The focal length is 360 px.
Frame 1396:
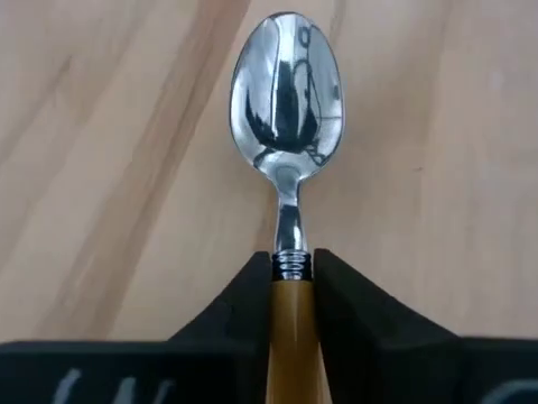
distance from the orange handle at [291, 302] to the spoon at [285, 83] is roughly 67 mm
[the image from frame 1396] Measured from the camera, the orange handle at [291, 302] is 89 mm away.
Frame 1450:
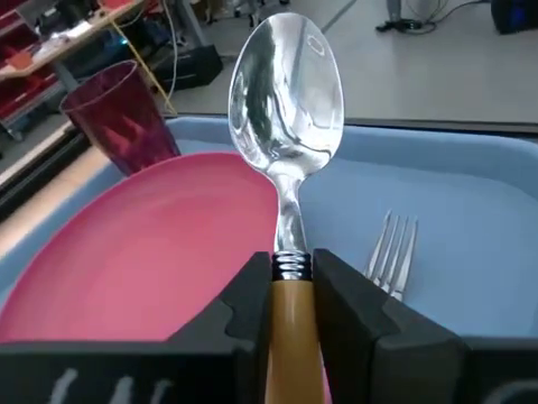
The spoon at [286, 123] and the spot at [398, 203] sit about 167 mm from each other.
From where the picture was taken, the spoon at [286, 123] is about 119 mm away.
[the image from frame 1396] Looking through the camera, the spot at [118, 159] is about 143 mm away.
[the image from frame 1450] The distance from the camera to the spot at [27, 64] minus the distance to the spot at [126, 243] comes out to 1628 mm.
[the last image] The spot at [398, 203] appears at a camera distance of 260 mm.
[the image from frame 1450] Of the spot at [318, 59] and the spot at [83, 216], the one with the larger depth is the spot at [83, 216].
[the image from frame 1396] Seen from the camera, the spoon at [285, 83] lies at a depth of 116 mm.
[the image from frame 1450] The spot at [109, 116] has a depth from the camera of 339 mm.
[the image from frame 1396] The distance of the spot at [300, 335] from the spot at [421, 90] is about 125 mm.
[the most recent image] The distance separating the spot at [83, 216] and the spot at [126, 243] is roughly 53 mm.
